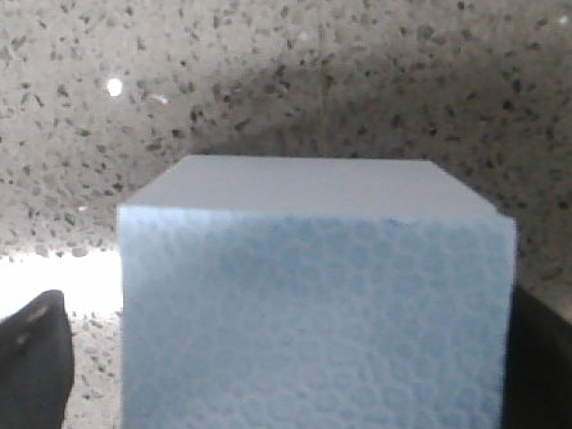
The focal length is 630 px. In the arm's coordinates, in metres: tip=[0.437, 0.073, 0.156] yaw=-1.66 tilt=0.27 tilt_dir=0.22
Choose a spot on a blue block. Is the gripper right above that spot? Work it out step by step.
Blue block: at (318, 302)
Where the gripper would land: (289, 332)
Gap right in the picture ~ 0.006 m
Gap up in the picture ~ 0.013 m
Picture right, in the arm's axes = (cos(yaw), sin(yaw)) = (cos(-1.66), sin(-1.66)) = (-0.089, -0.996)
Picture up, in the arm's axes = (-sin(yaw), cos(yaw)) = (0.996, -0.089)
Move = gap right * picture right + gap up * picture up = 0.006 * (-0.089, -0.996) + 0.013 * (0.996, -0.089) = (0.012, -0.007) m
Goal = tip + move = (0.437, 0.073) + (0.012, -0.007) = (0.449, 0.066) m
Length of the move = sqrt(0.012**2 + (-0.007)**2) = 0.014 m
Lined up (within 0.02 m)? 0.014 < 0.02, so yes
